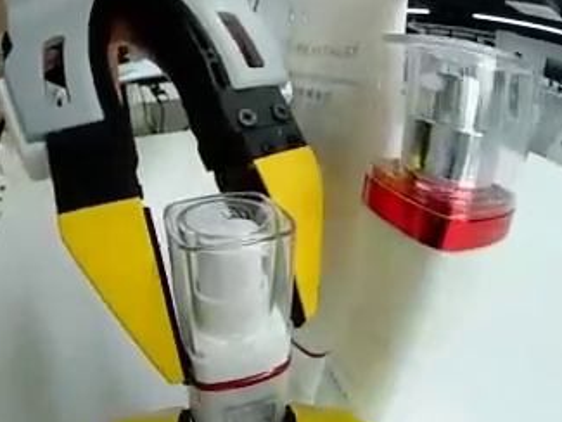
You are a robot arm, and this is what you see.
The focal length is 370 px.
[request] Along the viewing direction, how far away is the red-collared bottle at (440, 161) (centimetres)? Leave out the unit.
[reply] 8.4
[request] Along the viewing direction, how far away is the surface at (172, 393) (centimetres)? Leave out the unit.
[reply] 16.7
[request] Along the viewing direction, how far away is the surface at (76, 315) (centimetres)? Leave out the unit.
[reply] 21.3
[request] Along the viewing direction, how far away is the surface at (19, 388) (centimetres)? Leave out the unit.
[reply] 15.0
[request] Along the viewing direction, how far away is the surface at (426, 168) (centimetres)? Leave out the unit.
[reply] 8.6
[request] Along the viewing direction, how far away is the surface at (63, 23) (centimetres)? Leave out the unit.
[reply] 8.4
